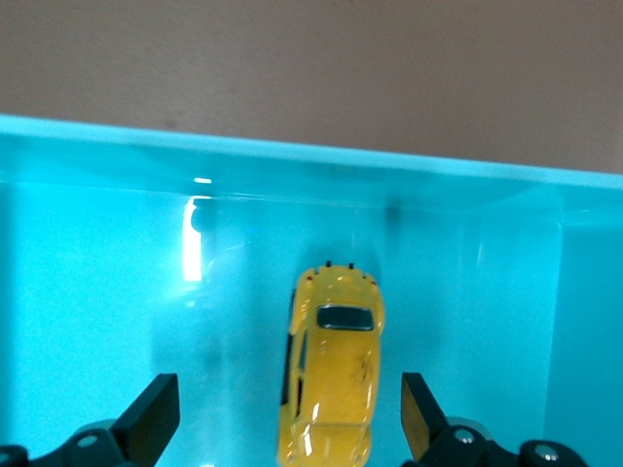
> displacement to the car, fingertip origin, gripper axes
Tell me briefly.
Roughly 0.017 meters right, 0.007 meters up and 0.009 meters back.
